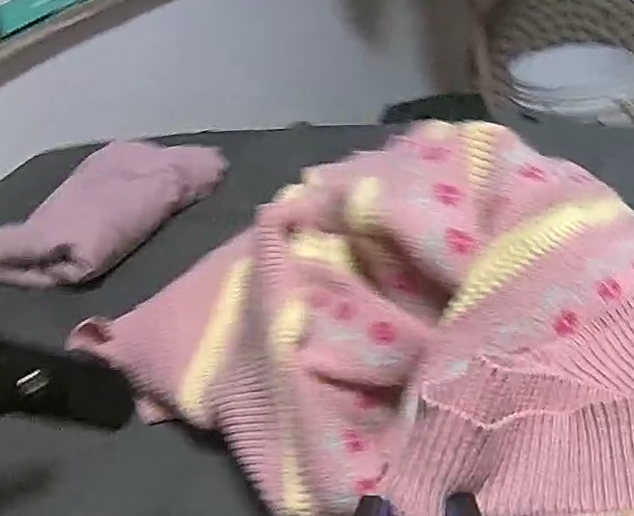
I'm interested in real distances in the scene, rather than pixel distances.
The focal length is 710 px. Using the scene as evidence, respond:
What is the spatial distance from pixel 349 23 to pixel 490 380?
133.7 centimetres

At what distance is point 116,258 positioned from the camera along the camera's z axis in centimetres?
48.6

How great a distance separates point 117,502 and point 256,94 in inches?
38.19

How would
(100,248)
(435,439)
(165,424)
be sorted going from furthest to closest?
(100,248) → (165,424) → (435,439)

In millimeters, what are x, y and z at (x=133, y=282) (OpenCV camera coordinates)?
(-127, 15, 483)

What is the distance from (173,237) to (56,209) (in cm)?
11.3

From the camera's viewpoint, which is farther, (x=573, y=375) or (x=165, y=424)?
(x=165, y=424)

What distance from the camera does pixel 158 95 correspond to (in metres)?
1.03

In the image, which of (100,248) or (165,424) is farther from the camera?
(100,248)

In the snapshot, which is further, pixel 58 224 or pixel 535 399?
pixel 58 224

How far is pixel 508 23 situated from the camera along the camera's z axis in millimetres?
1462

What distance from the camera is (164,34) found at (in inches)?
40.09

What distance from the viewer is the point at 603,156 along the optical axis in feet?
1.46

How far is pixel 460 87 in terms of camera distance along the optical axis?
1.64 m

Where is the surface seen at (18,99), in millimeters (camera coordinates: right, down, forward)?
(-380, -204, 839)

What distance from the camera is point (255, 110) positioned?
120.2 cm

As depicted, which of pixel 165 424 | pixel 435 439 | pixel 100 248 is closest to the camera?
pixel 435 439

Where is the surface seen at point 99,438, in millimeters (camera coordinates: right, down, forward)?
(-115, 90, 354)

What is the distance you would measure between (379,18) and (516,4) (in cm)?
29.8

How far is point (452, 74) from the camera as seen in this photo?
5.376 ft

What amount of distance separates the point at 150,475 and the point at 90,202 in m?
0.28

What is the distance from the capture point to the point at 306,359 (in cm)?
23.7
